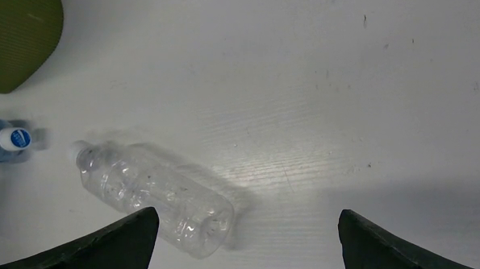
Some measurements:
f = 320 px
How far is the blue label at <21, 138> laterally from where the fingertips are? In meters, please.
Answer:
left by 0.321 meters
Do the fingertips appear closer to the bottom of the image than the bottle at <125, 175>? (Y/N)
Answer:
Y
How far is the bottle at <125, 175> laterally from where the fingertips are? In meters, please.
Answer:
left by 0.150 meters
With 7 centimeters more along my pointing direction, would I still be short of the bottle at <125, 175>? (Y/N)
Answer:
Y
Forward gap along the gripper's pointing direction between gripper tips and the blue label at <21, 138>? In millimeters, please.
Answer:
approx. 232 millimeters
